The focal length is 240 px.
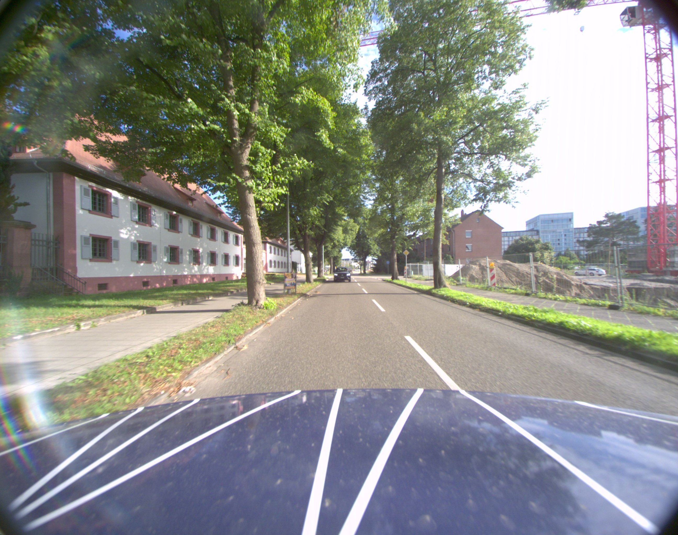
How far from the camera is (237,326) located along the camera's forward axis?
6.34m

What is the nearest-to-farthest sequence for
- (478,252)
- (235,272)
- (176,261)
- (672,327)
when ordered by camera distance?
(672,327)
(176,261)
(235,272)
(478,252)

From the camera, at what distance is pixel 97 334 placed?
19.0 feet

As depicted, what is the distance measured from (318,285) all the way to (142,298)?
478 inches

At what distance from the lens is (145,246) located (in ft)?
61.5

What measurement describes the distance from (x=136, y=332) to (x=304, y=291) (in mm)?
9707

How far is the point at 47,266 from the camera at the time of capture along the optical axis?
13044 millimetres

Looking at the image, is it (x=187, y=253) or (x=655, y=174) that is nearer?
(x=187, y=253)

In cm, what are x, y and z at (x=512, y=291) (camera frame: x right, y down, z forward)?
(909, 114, 1259)

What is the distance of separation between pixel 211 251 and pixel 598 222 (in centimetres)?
9740

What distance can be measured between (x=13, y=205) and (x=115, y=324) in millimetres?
10597

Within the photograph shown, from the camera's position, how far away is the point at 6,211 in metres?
10.9

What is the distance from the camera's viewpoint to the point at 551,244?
61.7 meters

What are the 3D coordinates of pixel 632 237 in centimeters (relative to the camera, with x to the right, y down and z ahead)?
(7620, -843, 6220)

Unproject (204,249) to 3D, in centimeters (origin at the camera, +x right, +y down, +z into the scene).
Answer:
(-1487, -223, 2602)

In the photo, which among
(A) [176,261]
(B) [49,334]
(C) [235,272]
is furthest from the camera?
(C) [235,272]

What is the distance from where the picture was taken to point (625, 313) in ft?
24.1

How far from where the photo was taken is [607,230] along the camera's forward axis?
209 ft

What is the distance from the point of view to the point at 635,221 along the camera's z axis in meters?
62.9

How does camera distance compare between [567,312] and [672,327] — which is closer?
[672,327]

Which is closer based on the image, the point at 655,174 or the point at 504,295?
the point at 504,295

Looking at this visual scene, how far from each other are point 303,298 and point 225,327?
6.48m

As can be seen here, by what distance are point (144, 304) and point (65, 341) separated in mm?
3944
